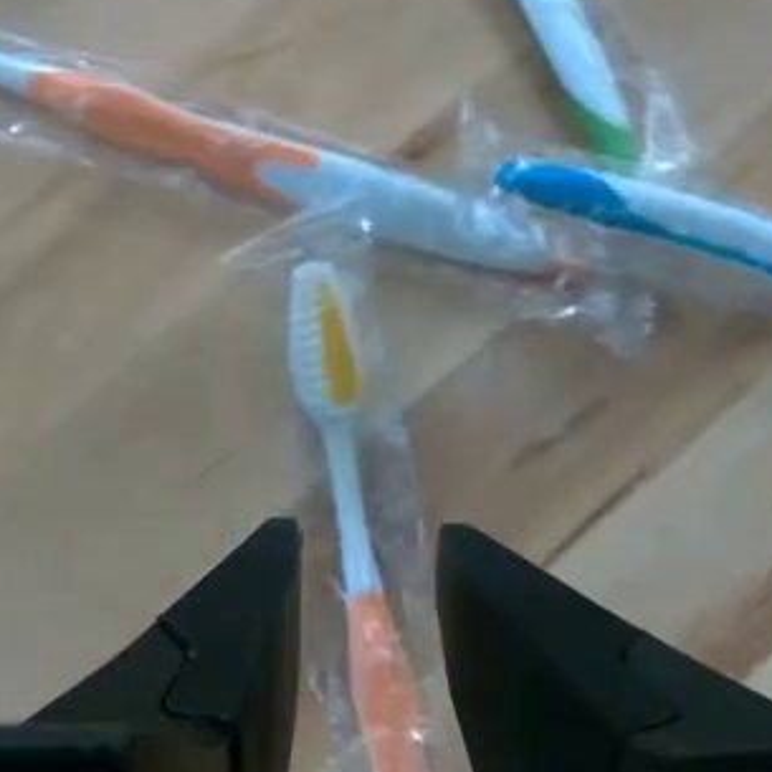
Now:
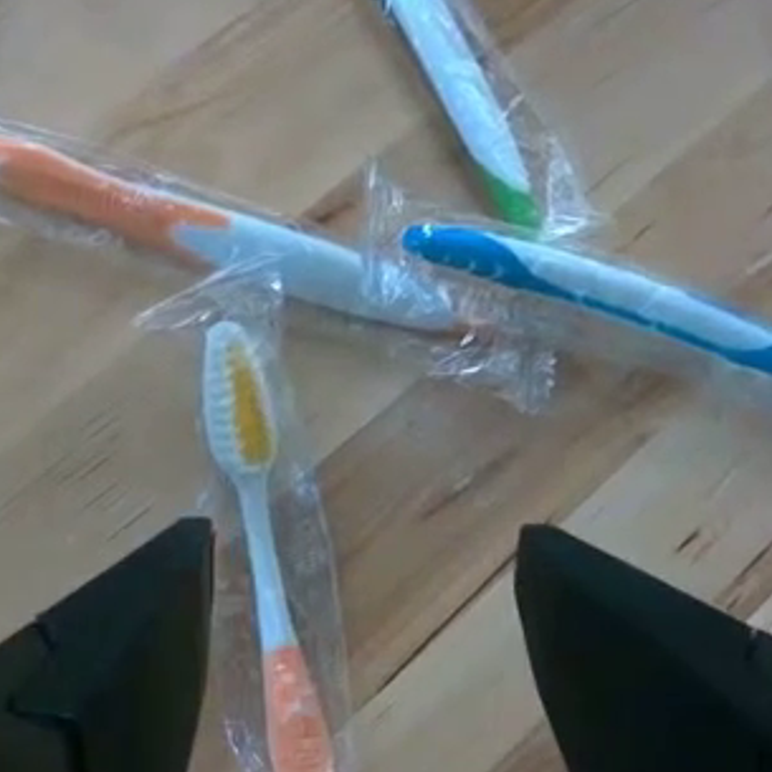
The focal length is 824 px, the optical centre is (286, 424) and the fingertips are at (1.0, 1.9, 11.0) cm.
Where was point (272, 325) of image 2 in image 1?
[360, 265]
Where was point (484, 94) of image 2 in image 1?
[580, 24]
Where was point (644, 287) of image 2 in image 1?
[749, 225]
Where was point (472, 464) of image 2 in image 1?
[565, 410]
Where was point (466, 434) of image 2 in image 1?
[560, 378]
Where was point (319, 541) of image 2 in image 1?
[407, 487]
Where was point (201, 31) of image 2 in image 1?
out of view
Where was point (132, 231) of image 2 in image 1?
[218, 171]
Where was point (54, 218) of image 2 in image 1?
[138, 159]
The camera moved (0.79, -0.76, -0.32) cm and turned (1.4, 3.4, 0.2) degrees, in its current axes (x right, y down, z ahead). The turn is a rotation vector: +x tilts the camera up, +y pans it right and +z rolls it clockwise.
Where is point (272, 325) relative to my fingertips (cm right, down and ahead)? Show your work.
Match in image 1: (360, 265)
Lens distortion: small
With the camera's turn undone = (360, 265) rotated by (-1.4, -3.4, -0.2) degrees = (310, 286)
Shift in y = 286 - 325 = -39 px
Pixels from centre = 286 - 424 = -138 px
Depth = (focal length * move down - pixels from centre * move ahead) / shift = (824 * (-0.76) - (-138) * (-0.32)) / (-39) = (-626.24 - 44.16) / (-39) = -670.4 / (-39) = 17.2 cm
Right of the camera = (x - centre x) * depth / focal length = (272 - 286) * 17.2 / 824 = -0.3 cm
Down from the camera = (y - centre y) * depth / focal length = (325 - 424) * 17.2 / 824 = -2.1 cm
From the fingertips = (right, down, depth) - fingertips = (-0.3, -2.1, 17.2) - (1.0, 1.9, 11.0) = (-1.3, -4.0, 6.2) cm
Between the fingers? no
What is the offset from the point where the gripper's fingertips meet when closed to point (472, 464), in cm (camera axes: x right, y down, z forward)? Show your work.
Match in image 1: (565, 410)
Lens distortion: small
With the camera's turn undone = (565, 410) rotated by (-1.4, -3.4, -0.2) degrees = (511, 429)
Shift in x = 511 - 472 = 39 px
Pixels from centre = 511 - 286 = 225 px
Depth = (focal length * move right - pixels from centre * move ahead) / shift = (824 * 0.79 - 225 * (-0.32)) / 39 = (650.96 - (-72)) / 39 = 722.96 / 39 = 18.5 cm
Right of the camera = (x - centre x) * depth / focal length = (472 - 286) * 18.5 / 824 = 4.2 cm
Down from the camera = (y - centre y) * depth / focal length = (464 - 424) * 18.5 / 824 = 0.9 cm
From the fingertips = (right, down, depth) - fingertips = (4.2, 0.9, 18.5) - (1.0, 1.9, 11.0) = (3.2, -1.0, 7.5) cm
Between the fingers? no
